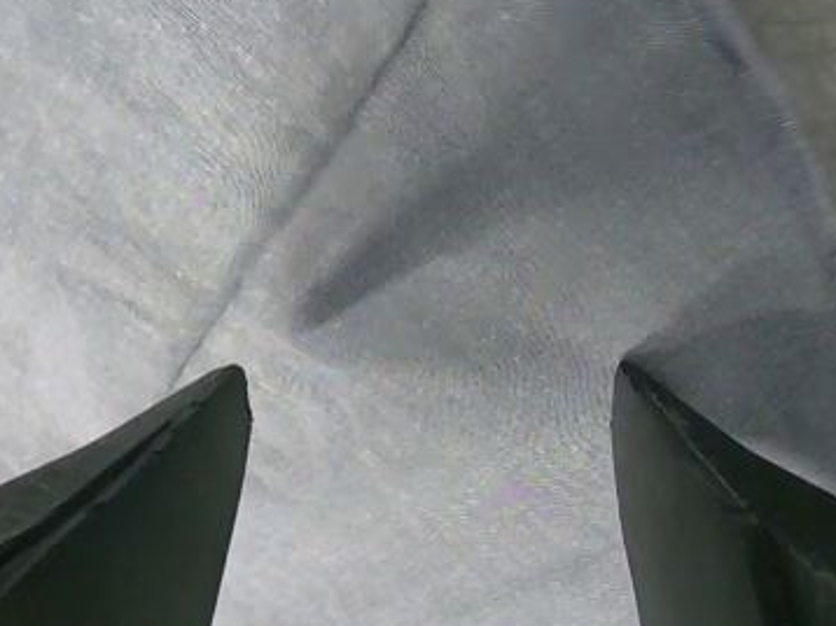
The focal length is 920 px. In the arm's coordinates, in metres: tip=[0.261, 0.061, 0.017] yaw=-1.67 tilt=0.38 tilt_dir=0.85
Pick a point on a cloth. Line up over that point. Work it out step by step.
Cloth: at (148, 54)
Spot straight below the gripper: (448, 351)
Offset right in the image ≈ -0.048 m
Offset up in the image ≈ 0.047 m
Image right, in the arm's axes = (cos(yaw), sin(yaw)) = (cos(-1.67), sin(-1.67)) = (-0.099, -0.995)
Image up, in the arm's axes = (-sin(yaw), cos(yaw)) = (0.995, -0.099)
Move = offset right * image right + offset up * image up = -0.048 * (-0.099, -0.995) + 0.047 * (0.995, -0.099) = (0.052, 0.043) m
Target = tip + move = (0.261, 0.061) + (0.052, 0.043) = (0.313, 0.104) m
Length of the move = sqrt(0.052^2 + 0.043^2) = 0.067 m
Lined up before the move (within 0.02 m)? 0.067 >= 0.02, so no
